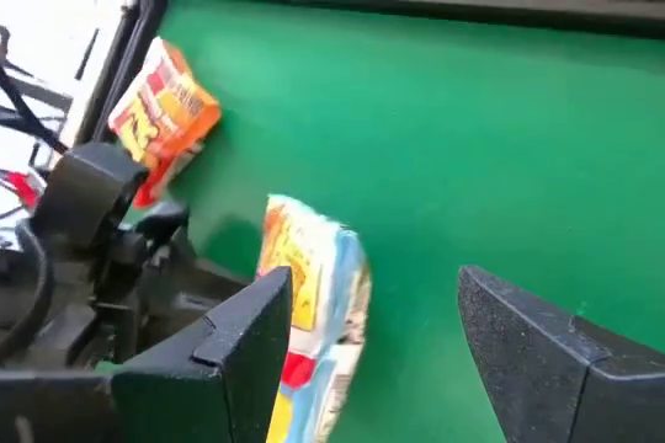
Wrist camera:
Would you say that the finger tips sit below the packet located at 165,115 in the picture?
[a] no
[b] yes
b
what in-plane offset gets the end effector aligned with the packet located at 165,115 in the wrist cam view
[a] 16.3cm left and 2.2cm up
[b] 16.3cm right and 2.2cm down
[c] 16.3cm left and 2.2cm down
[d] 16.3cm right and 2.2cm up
a
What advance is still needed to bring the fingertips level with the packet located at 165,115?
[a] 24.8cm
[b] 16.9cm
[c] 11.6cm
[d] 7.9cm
a
